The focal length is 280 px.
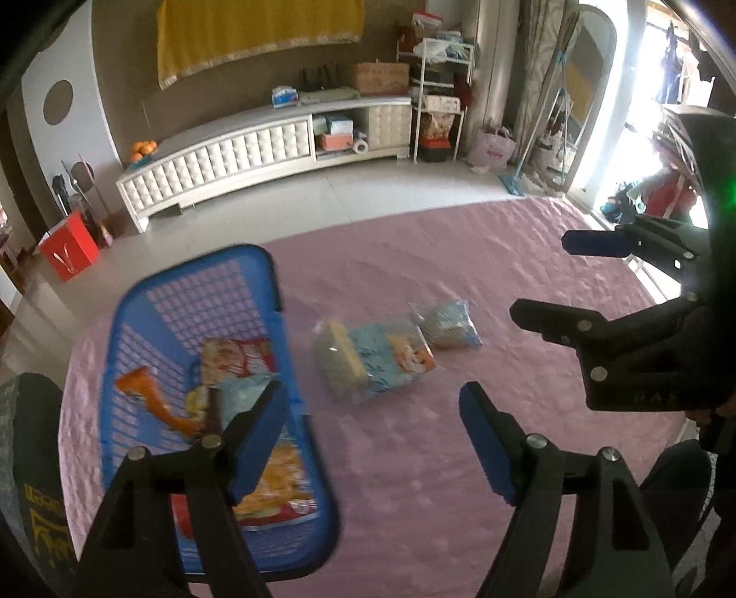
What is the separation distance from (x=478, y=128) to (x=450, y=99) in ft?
0.992

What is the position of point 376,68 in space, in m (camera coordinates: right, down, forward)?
(0.021, -1.267, 1.093)

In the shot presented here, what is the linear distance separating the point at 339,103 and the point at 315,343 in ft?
4.505

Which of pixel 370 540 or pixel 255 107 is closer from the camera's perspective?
pixel 370 540

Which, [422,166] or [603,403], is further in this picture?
[422,166]

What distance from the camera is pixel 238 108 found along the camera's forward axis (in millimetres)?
1204

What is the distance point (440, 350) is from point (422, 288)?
0.307 feet

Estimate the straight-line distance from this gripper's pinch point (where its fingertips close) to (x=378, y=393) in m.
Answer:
0.162

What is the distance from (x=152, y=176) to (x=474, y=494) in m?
1.710

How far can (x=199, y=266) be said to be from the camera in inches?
9.04

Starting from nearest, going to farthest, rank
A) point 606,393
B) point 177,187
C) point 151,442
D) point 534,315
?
point 606,393 < point 534,315 < point 151,442 < point 177,187

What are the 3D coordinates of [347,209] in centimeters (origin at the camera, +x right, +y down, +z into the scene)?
(-11.4, -45.8, 124.8)

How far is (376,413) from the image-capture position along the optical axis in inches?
10.67

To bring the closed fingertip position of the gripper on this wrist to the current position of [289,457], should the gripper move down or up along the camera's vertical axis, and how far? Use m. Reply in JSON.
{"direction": "down", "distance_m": 0.099}

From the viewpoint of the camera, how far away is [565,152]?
1679 mm

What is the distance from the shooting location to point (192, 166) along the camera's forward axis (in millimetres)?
1097

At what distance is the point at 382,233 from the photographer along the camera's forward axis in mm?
440

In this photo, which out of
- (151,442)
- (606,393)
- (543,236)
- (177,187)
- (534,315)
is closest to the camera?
(606,393)

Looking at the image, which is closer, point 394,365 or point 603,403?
point 603,403

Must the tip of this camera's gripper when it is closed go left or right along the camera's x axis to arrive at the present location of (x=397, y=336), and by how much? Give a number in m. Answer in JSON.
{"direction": "right", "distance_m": 0.027}

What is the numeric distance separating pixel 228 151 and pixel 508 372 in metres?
1.498

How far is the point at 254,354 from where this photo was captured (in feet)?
0.965

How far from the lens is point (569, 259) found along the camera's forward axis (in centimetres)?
42.1

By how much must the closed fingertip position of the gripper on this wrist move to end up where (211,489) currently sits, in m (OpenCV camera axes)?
(-0.040, 0.010, -0.080)

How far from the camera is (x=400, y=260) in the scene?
40.4cm

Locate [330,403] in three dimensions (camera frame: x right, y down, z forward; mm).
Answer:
(-43, 98, 276)

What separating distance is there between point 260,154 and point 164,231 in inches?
26.20
